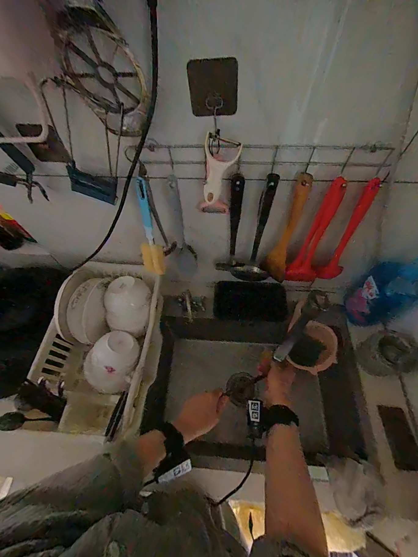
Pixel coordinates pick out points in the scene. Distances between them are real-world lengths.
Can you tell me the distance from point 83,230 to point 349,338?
0.84m

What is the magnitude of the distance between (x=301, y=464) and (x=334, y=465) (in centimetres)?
27.4

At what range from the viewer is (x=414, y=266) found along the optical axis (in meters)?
0.58

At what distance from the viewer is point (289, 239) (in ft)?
1.78

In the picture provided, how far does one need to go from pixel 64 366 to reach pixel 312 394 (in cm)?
69.4

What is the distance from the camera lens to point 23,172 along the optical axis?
1.443 ft

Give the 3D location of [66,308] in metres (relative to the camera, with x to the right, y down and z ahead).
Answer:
(-0.351, 0.075, 0.593)

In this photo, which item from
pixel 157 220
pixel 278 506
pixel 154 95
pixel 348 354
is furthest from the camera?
pixel 348 354

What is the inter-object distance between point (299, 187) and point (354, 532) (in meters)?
0.97

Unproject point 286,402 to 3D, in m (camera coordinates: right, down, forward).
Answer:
(0.224, 0.356, 0.692)

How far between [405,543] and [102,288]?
880 mm

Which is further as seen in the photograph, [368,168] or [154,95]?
[368,168]

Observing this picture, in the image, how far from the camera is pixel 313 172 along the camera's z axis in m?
0.42

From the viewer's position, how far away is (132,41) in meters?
0.28

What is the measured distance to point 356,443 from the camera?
606mm

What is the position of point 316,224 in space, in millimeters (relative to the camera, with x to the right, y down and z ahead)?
(219, -110, 492)

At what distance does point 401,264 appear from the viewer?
1.996 ft

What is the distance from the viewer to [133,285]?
2.121 ft

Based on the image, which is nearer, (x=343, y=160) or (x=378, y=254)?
(x=343, y=160)

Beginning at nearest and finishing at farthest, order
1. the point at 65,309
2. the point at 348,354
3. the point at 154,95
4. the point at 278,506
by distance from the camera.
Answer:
the point at 154,95, the point at 278,506, the point at 65,309, the point at 348,354

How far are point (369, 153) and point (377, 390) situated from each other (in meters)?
0.58

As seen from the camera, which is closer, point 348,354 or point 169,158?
point 169,158

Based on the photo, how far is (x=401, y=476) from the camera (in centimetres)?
52.8
